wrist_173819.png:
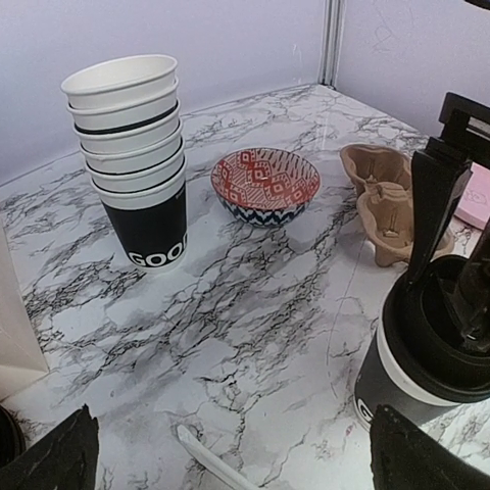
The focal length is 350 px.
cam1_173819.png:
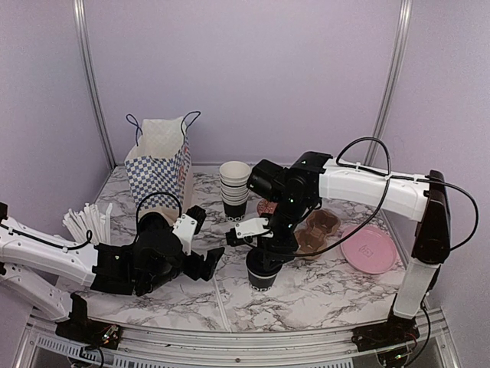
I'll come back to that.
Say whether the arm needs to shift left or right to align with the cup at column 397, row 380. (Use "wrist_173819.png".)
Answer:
right
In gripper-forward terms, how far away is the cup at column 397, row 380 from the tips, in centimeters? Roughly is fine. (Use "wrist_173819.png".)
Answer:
6 centimetres
